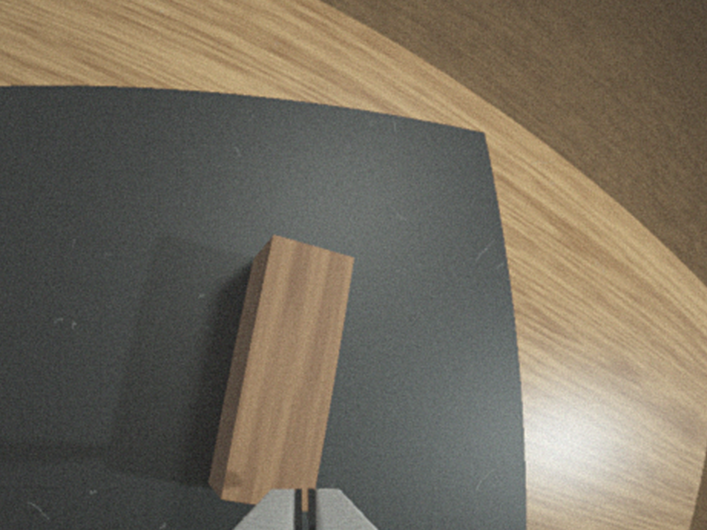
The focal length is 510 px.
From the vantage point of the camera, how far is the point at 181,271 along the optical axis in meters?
0.19

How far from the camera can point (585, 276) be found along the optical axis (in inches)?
10.98

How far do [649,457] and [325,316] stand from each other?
0.25m

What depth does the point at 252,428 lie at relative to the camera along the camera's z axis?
0.15m

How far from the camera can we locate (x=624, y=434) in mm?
266

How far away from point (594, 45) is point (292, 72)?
7.258 feet

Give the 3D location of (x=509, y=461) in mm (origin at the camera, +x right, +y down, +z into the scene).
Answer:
(78, 94, 225)

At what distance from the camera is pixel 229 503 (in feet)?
0.56

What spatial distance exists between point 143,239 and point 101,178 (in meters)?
0.03

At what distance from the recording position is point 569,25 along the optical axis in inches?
74.42

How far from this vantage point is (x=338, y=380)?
7.90 inches

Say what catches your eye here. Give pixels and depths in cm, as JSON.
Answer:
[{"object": "block", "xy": [281, 372], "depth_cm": 16.1}]

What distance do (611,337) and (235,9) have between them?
27.8 centimetres

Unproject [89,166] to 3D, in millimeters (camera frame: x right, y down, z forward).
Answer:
(-105, -41, 181)

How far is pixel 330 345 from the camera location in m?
0.17
